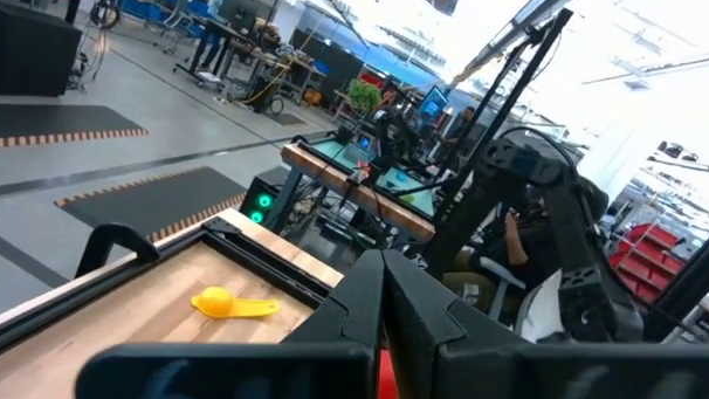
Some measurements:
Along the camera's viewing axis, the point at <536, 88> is 203.1 in out.
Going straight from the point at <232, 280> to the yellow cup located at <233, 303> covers 2.6 in.
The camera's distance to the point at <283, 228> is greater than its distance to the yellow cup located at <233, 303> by 68.9 in.
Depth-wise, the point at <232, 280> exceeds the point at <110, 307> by 6.9 in.
